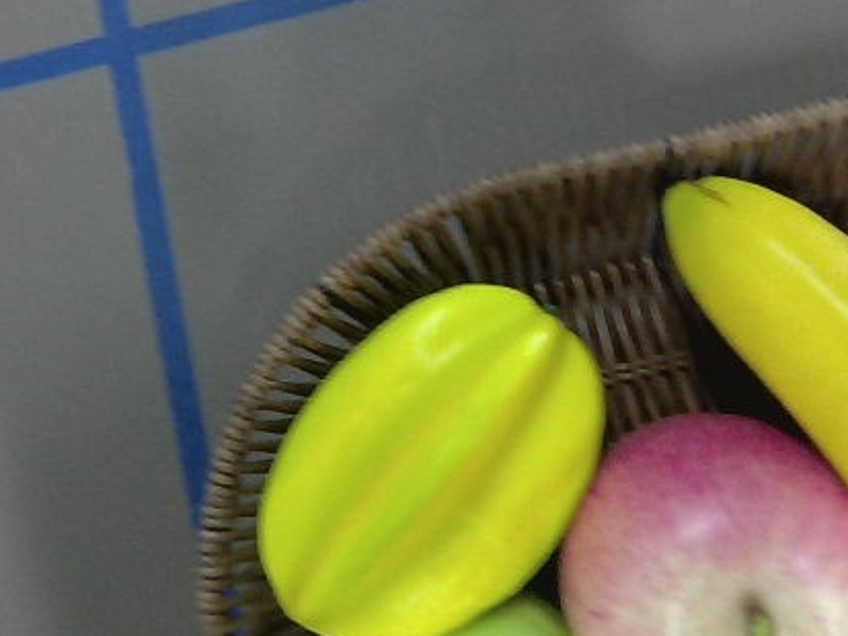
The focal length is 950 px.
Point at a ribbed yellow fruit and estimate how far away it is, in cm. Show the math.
Location: (428, 477)
Edges: (299, 622), (562, 326)
Apparent size = sqrt((562 - 299)^2 + (622 - 326)^2) = 396 px
Physical size: about 10.3 cm
Distance from the camera = focal length * physical size / apparent size = 950 * 10.3 / 396 = 24.7 cm
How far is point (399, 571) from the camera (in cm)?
24.0
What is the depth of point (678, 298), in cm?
29.3
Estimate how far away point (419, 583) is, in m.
0.241
